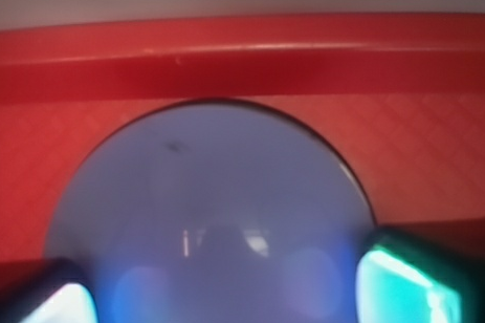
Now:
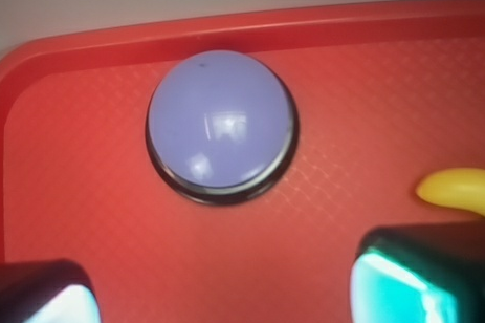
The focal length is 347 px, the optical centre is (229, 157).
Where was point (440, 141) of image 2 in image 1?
out of view
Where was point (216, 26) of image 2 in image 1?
[216, 39]
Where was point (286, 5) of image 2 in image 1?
[367, 6]
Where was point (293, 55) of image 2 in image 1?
[368, 106]
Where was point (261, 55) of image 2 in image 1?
[303, 101]
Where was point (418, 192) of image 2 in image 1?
out of view
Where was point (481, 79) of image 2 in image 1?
out of view
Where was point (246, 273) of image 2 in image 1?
out of view
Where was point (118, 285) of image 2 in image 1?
out of view
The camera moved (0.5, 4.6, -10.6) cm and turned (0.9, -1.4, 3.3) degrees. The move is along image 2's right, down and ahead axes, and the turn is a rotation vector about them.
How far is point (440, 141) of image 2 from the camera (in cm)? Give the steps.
Match in image 1: out of view, so can't triangulate
Estimated depth ≈ 19.5 cm
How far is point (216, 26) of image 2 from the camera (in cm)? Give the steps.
Match in image 1: (216, 39)
Lens distortion: small
With the camera's turn undone = (216, 39) rotated by (-0.9, 1.4, -3.3) degrees = (218, 46)
Parallax in y = 46 − 26 = 20 px
Pixels from centre = 46 − 157 = -111 px
Depth = (focal length × move down − pixels from centre × move ahead) / parallax = (347 × 4.6 − (-111) × (-10.6)) / 20 = (1596.2 − 1176.6) / 20 = 419.6 / 20 = 21.0 cm
